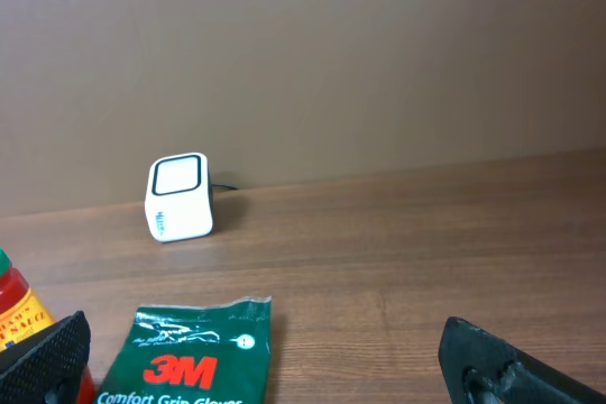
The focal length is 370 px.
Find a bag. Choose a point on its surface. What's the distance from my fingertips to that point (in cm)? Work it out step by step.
Where the fingertips would meet: at (263, 334), depth ≈ 9.5 cm
Bag: at (194, 355), depth ≈ 30.7 cm
Forward = object depth − fingertip depth = 30.7 − 9.5 = 21.2 cm
Right of the fingertips ≈ -5.9 cm
Down from the fingertips ≈ 9.6 cm
Straight-line distance = √(forward² + right² + down²) = √(21.2² + (-5.9)² + 9.6²) = 24.0 cm
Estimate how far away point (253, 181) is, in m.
0.630
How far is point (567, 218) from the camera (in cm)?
41.7
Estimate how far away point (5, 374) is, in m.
0.065
